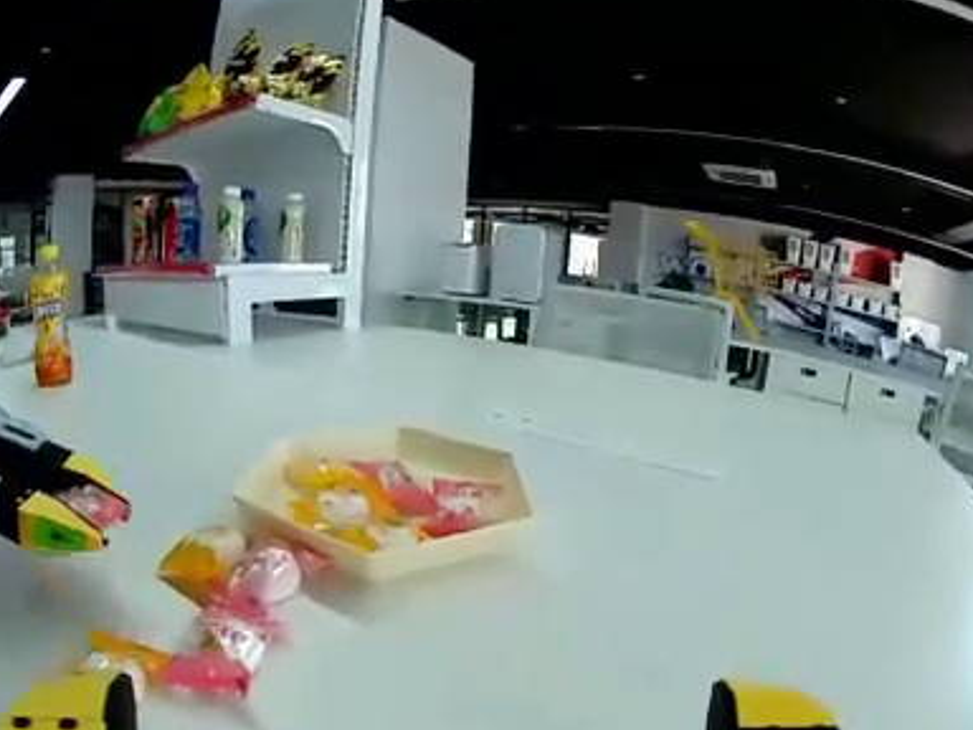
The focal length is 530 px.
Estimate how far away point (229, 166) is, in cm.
133.0
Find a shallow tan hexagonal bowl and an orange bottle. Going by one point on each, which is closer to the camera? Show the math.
Shallow tan hexagonal bowl: pixel (442, 454), depth ≈ 45.9 cm
Orange bottle: pixel (49, 287), depth ≈ 64.6 cm
Depths: 45.9 < 64.6
Closer to the camera: shallow tan hexagonal bowl
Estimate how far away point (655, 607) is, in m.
0.290
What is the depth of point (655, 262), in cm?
634.1
